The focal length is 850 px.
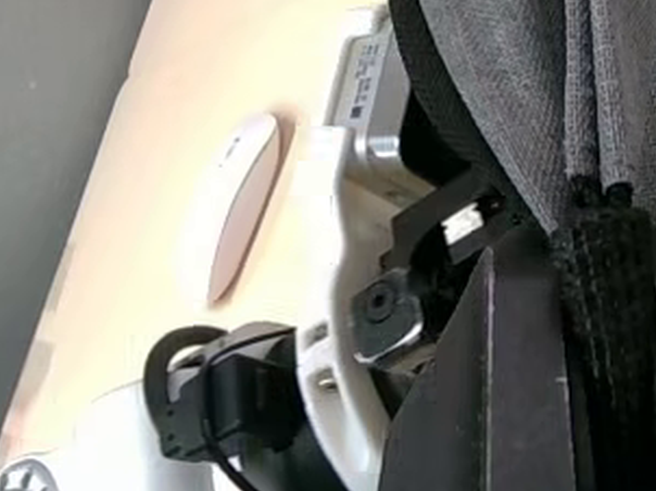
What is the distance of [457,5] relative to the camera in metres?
0.105

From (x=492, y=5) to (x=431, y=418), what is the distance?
55 millimetres

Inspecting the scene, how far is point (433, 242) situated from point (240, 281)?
0.282 m

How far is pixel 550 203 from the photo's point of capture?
86 millimetres

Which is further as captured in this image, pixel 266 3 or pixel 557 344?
pixel 266 3

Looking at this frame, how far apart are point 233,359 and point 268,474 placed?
2.4 centimetres

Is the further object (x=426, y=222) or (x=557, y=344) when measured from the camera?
(x=426, y=222)

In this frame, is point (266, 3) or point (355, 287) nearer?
point (355, 287)

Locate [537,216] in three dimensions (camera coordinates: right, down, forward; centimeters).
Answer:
(2.2, -0.3, 8.6)

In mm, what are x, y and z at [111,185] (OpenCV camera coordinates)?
(-159, -46, 668)

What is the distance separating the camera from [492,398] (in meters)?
0.065

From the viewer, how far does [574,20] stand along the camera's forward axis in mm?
91

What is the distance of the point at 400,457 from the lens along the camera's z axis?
6.6 centimetres

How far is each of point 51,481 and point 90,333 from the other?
1.286ft

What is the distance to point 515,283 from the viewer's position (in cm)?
7.6

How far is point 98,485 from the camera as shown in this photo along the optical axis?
20.4 centimetres

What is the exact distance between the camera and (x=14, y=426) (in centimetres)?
66.4

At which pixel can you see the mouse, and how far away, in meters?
[237,205], 0.443 meters
